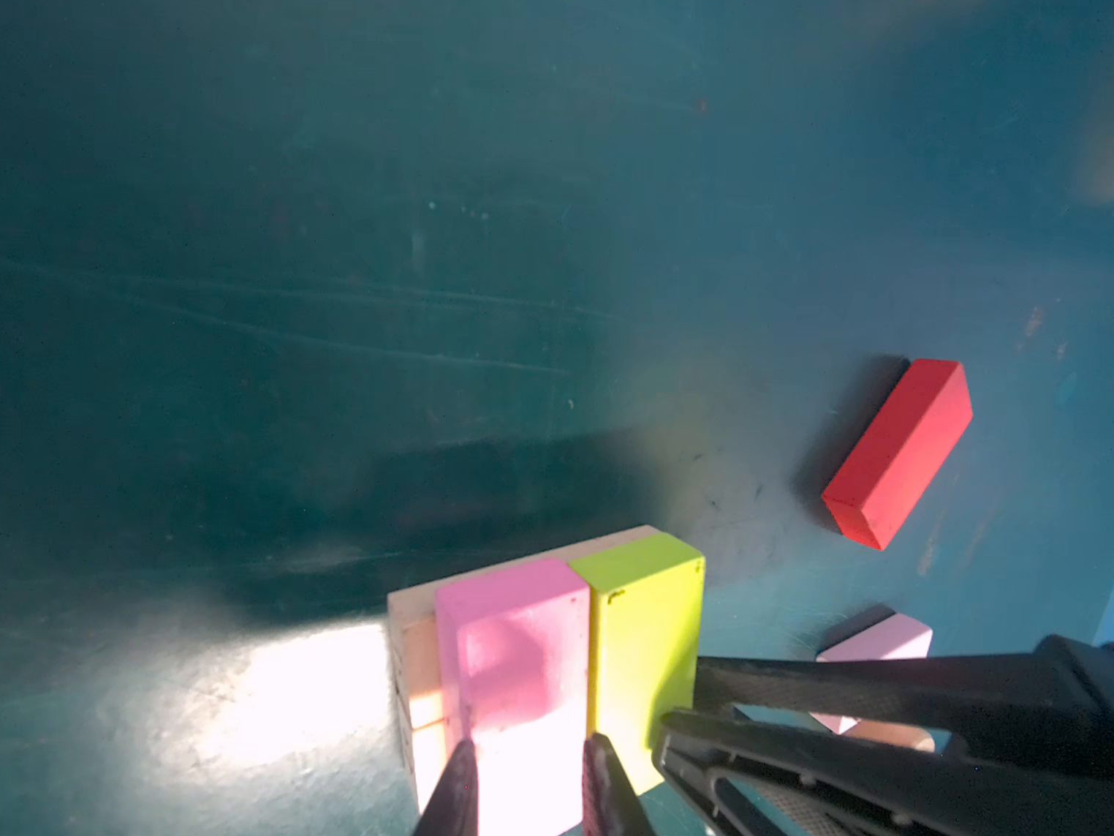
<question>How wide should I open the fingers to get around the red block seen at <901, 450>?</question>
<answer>1.2 in</answer>
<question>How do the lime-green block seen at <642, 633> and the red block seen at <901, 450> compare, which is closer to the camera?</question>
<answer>the lime-green block</answer>
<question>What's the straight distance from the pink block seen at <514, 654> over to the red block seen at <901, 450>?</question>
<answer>6.1 in</answer>
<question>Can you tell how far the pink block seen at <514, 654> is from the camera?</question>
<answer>3.9 in</answer>
